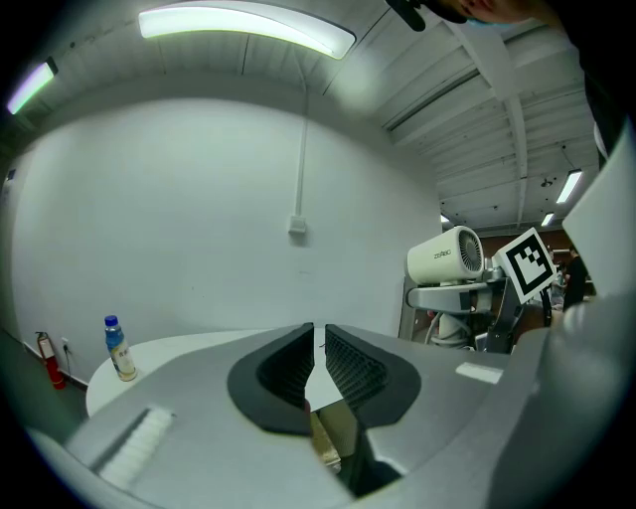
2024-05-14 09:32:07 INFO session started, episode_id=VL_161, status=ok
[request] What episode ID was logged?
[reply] VL_161
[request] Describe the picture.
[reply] A fisheye view past dark gripper jaws shows a white table with a bottle, a plain wall, a fire extinguisher on the floor, and white equipment beside a black-and-white square marker.
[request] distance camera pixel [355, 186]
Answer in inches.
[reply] 42.6 inches
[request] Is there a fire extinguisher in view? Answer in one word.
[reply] Yes
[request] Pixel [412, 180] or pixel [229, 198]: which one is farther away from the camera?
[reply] Pixel [412, 180]
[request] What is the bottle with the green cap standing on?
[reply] The bottle's cap is actually blue, and it stands on a white table.
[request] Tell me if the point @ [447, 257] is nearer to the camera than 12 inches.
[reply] Yep
